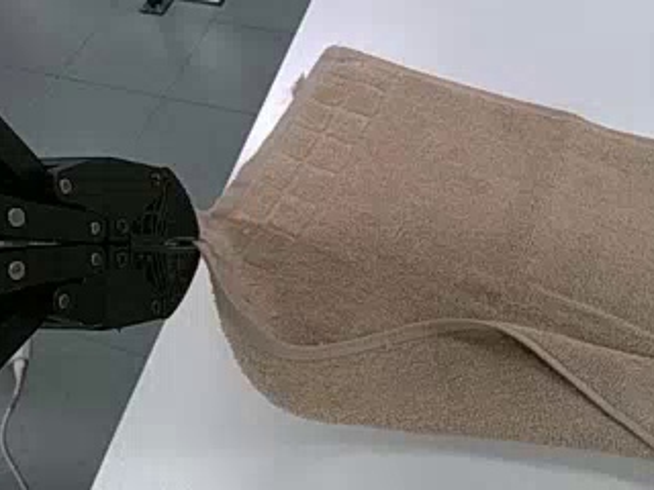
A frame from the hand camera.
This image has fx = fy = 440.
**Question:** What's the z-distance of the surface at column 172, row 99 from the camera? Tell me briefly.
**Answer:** Looks like 61 inches.

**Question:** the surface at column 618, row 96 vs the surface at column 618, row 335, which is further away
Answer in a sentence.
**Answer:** That's the surface at column 618, row 96.

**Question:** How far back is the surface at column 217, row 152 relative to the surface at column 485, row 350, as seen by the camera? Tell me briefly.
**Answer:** By about 45 inches.

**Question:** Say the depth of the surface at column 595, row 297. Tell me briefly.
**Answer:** Roughly 11 inches from the viewpoint.

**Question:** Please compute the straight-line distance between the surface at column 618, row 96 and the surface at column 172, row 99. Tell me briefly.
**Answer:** Straight line: 58 inches.

